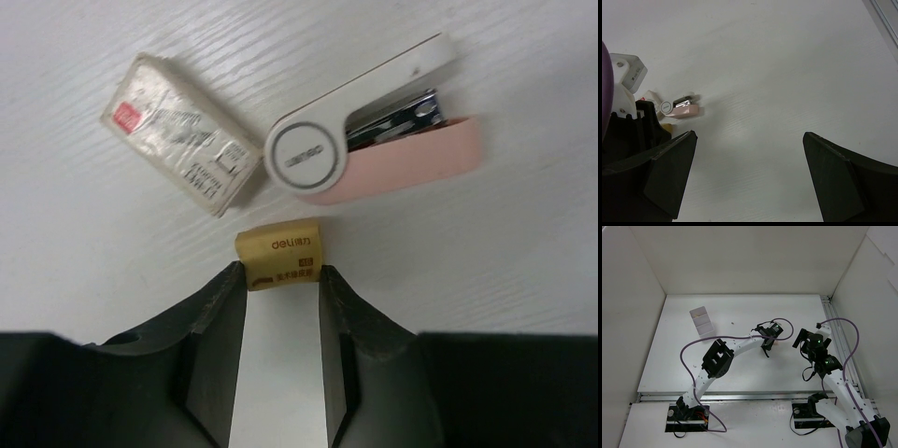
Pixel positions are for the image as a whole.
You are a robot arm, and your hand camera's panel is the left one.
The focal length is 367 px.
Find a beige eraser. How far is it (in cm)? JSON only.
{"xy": [281, 254], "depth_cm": 14.0}
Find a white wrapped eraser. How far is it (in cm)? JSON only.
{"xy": [182, 135], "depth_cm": 12.7}
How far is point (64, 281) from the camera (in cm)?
17.4
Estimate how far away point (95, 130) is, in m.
0.146
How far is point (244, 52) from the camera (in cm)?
12.8
